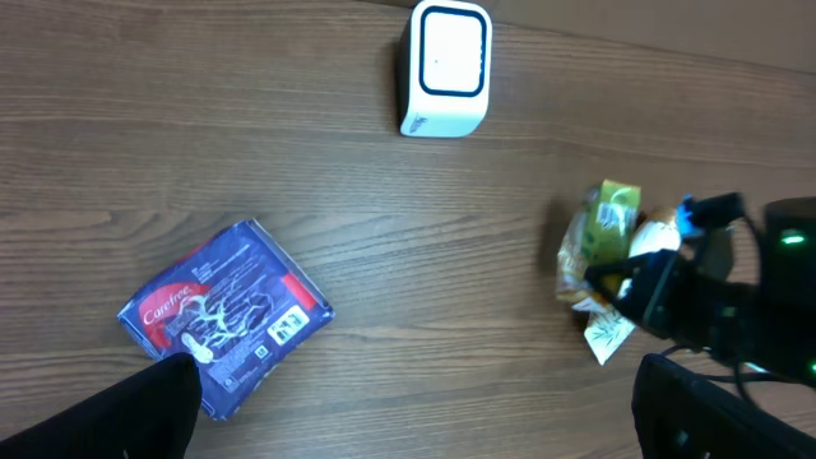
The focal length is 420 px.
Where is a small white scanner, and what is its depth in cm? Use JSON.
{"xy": [443, 69], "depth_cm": 42.2}
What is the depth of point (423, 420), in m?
0.44
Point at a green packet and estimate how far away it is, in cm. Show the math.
Pixel: (613, 209)
Edges: (601, 263), (619, 182)
Size in pixels = √((619 − 601)² + (263 − 182)²) = 83 px
Physical size ≈ 8.7 cm
Distance = focal length × physical size / size in pixels = 420 × 8.7 / 83 = 44.0 cm
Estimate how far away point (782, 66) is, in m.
0.70
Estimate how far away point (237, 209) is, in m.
0.41
